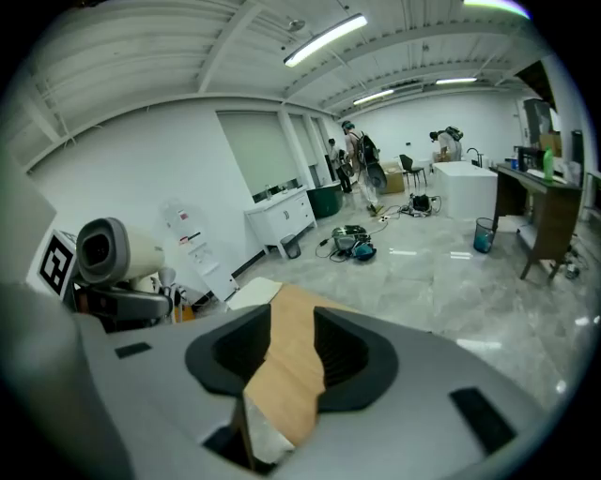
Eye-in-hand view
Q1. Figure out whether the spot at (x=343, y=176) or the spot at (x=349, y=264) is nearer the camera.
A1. the spot at (x=349, y=264)

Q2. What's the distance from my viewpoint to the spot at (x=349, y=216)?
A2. 237 centimetres

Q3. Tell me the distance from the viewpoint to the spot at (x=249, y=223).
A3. 203 centimetres

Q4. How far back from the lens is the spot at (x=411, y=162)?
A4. 231 centimetres

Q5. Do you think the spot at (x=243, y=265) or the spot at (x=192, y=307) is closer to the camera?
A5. the spot at (x=192, y=307)

